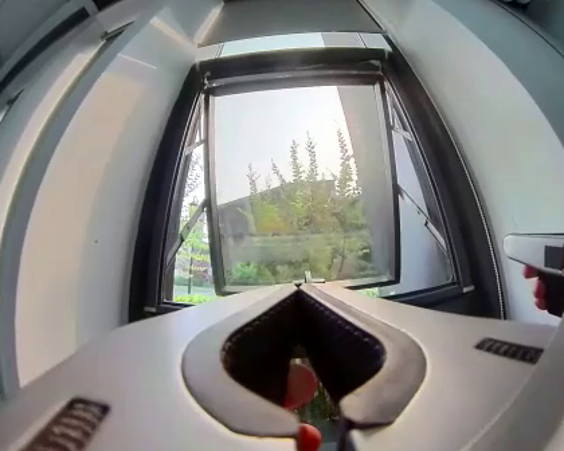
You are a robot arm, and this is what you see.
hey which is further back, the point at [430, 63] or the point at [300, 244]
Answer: the point at [300, 244]
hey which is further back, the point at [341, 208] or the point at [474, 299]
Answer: the point at [341, 208]
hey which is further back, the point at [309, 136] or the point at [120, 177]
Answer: the point at [309, 136]
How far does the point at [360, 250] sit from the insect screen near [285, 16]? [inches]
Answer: 40.5 inches
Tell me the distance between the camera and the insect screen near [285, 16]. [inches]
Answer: 23.2 inches
